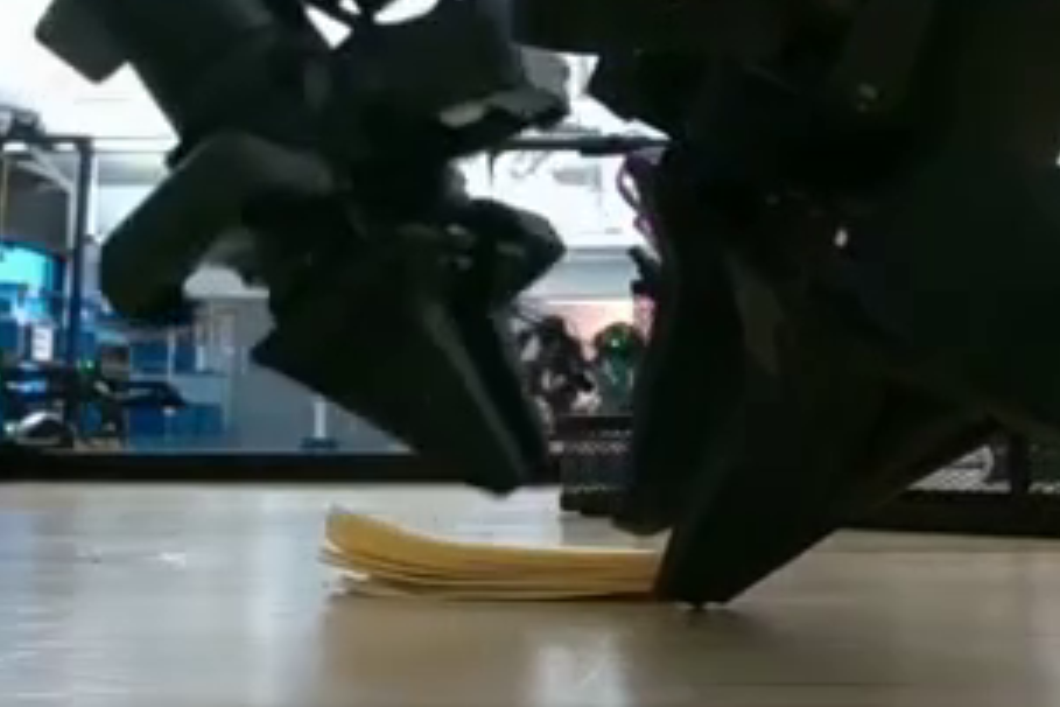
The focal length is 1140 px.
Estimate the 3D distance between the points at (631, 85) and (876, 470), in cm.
10.4
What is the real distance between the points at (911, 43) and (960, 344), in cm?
6.8
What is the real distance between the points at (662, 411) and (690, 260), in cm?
3.1
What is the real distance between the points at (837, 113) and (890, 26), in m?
0.015
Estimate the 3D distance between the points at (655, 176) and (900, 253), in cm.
10.3
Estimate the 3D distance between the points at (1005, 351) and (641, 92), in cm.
14.6
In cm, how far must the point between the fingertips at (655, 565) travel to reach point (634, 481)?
1.8
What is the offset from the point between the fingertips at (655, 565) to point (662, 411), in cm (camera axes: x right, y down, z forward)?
0.2, -3.0, 0.5
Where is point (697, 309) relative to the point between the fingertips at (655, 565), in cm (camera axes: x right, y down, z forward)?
0.9, -5.1, 0.3
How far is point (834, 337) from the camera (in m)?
0.164
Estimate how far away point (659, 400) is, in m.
0.233
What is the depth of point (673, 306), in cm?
23.2
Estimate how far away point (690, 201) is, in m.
0.225
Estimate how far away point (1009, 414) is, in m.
0.121
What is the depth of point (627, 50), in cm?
26.4
